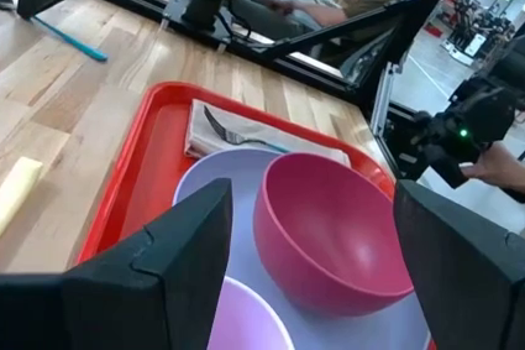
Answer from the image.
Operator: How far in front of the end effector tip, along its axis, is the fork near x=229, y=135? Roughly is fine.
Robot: 14in
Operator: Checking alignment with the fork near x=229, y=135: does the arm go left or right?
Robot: left
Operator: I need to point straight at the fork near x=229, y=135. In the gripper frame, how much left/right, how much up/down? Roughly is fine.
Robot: 3in to the left, then 5in down
